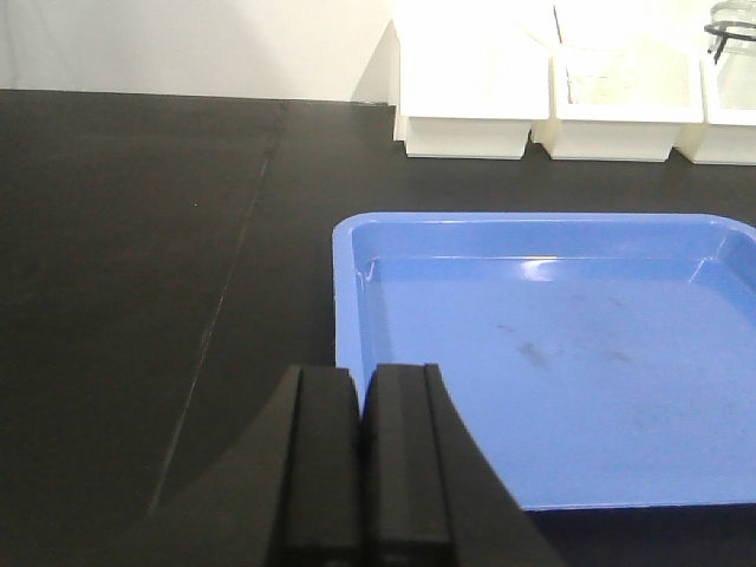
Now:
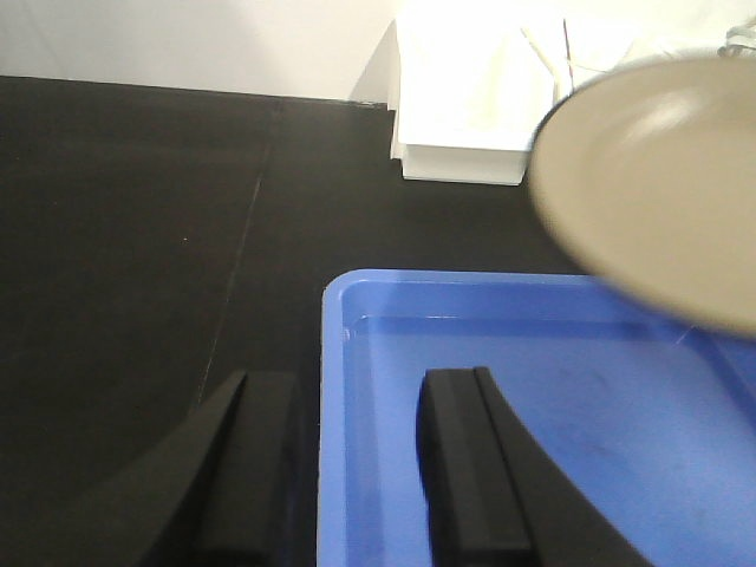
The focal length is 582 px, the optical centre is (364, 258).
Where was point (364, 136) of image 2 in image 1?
[367, 127]
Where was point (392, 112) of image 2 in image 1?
[393, 107]
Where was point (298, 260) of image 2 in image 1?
[307, 219]
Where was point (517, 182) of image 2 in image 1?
[519, 156]
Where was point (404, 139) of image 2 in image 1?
[407, 114]
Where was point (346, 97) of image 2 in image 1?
[348, 98]
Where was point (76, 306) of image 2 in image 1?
[88, 257]
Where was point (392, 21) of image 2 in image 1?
[390, 22]
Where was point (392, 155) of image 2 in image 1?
[395, 137]
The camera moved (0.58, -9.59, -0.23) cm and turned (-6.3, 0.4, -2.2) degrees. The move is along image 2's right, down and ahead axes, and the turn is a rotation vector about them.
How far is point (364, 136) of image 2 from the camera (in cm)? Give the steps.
Same point in image 1: (367, 127)
Lens distortion: small
Corrected for the turn = (367, 127) rotated by (6.3, -0.4, 2.2) degrees = (369, 58)
Disparity in y = 58 - 136 = -78 px
Pixels from centre = 58 - 258 = -200 px
Depth = (focal length * move down - pixels from centre * move ahead) / disparity = (582 * (-9.59) - (-200) * (-0.23)) / (-78) = (-5581.38 - 46) / (-78) = -5627.38 / (-78) = 72.1 cm
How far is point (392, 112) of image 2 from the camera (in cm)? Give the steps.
Same point in image 1: (393, 107)
Lens distortion: small
Corrected for the turn = (393, 107) rotated by (6.3, -0.4, 2.2) degrees = (397, 38)
Disparity in y = 38 - 112 = -74 px
Pixels from centre = 38 - 258 = -220 px
Depth = (focal length * move down - pixels from centre * move ahead) / disparity = (582 * (-9.59) - (-220) * (-0.23)) / (-74) = (-5581.38 - 50.6) / (-74) = -5631.98 / (-74) = 76.1 cm
